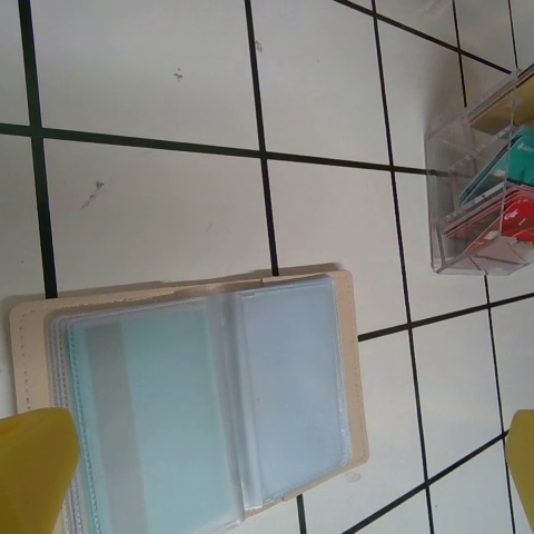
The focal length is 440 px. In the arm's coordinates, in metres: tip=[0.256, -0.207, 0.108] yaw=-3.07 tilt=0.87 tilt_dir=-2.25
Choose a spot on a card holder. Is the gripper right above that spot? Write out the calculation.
Card holder: pixel (188, 401)
Where the gripper would land: (136, 386)
Gap right in the picture ≈ 0.022 m
Gap up in the picture ≈ -0.008 m
Picture right, in the arm's axes = (cos(yaw), sin(yaw)) = (cos(-3.07), sin(-3.07)) = (-0.997, -0.072)
Picture up, in the arm's axes = (-sin(yaw), cos(yaw)) = (0.072, -0.997)
Move = gap right × picture right + gap up × picture up = 0.022 × (-0.997, -0.072) + (-0.008) × (0.072, -0.997) = (-0.023, 0.006) m
Target = tip + move = (0.256, -0.207) + (-0.023, 0.006) = (0.233, -0.201) m
Distance to move = √((-0.023)² + 0.006²) = 0.024 m
Lined up (within 0.02 m)? 0.024 ≥ 0.02, so no
